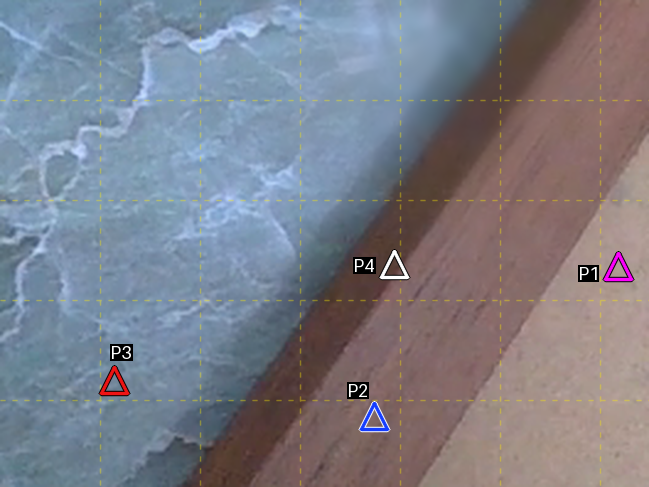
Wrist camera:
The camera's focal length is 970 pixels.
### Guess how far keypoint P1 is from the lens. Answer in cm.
12.4 cm

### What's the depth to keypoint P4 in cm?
9.6 cm

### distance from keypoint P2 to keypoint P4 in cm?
1.5 cm

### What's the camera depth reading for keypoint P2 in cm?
9.2 cm

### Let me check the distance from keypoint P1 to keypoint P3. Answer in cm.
6.5 cm

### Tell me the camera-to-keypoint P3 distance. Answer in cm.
9.8 cm

